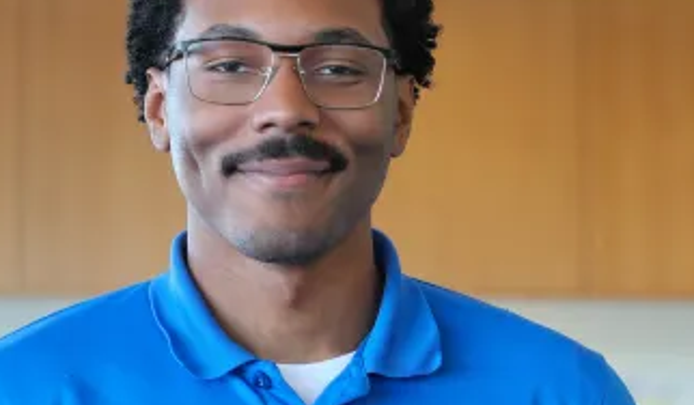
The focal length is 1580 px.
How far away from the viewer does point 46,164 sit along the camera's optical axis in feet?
16.1

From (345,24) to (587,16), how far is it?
4.02 m

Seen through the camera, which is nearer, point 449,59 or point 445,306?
point 445,306

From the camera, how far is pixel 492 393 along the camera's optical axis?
4.26 feet

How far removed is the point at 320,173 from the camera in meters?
1.26

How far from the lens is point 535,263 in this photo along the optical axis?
5057mm

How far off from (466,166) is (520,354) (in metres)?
3.76

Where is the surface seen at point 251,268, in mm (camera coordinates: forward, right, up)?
(1329, -81, -56)

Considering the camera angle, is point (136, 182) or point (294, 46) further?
point (136, 182)

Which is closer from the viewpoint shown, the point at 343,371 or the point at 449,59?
the point at 343,371

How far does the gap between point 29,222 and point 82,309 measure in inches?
144

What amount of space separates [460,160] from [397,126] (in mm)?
3751

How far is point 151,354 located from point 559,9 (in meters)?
4.09

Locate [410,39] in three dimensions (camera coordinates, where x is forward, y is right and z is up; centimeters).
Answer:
(140, 6, 14)

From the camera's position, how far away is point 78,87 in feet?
16.3

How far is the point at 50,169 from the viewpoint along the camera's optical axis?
492 cm

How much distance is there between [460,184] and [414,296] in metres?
3.72

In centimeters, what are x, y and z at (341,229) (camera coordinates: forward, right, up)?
(128, 0, -2)

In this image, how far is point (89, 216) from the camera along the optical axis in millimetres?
4910

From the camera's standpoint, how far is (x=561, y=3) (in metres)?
5.20

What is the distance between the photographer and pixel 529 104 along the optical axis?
5.14 metres
